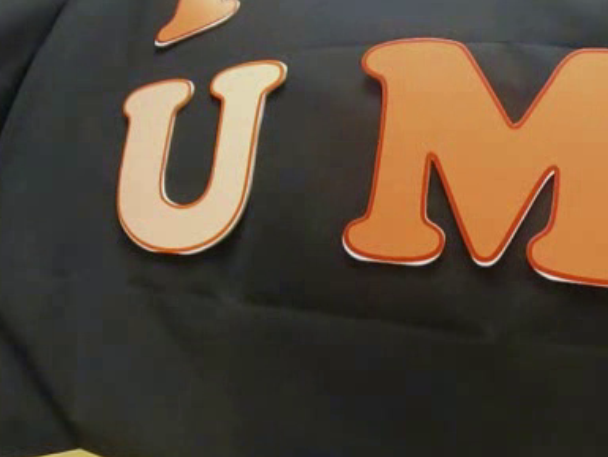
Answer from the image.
Q1. between point (240, 386) and point (204, 46) which is further from camera
A1. Point (204, 46)

Q2. Tell me the distance from the camera to point (101, 22). Measure in millimeters. Roughly is fine.
A2. 981mm

Q3. Estimate depth: point (455, 26). Measure in millimeters. Roughly is fine.
A3. 586mm

Q4. If I'm looking through this camera, how far away is point (313, 415)? Measure in millimeters. Roughly is fine.
A4. 572mm

Q5. 2000mm — is point (253, 320) closer than that to the camera? Return a boolean.
A5. True

Q6. dist point (313, 415) to point (152, 212)? Measure in millimeters. Roughly is fine.
A6. 408mm

Q7. Looking at this photo, what's the depth of point (152, 212)? Measure in millimeters. Roughly is fine.
A7. 747mm

Q8. Give me the direct distance from point (204, 46) to point (101, 22). Measure in millimeters. Roughly is fine.
A8. 388mm

